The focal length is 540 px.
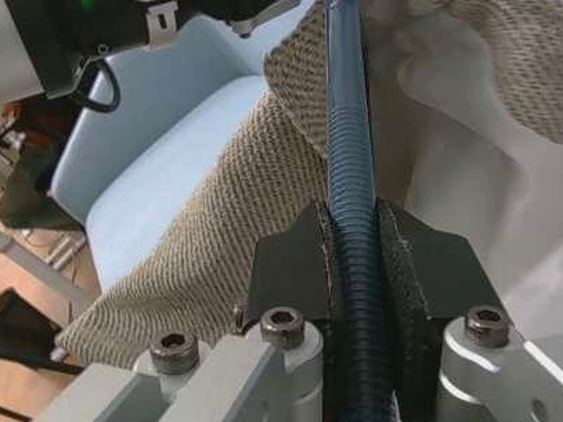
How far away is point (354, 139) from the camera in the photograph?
6.90 inches

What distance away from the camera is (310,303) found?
0.366 feet

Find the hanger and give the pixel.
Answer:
(345,134)

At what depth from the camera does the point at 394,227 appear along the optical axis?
14.2cm

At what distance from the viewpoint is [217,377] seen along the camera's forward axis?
0.082 m

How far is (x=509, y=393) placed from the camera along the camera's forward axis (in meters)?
0.089
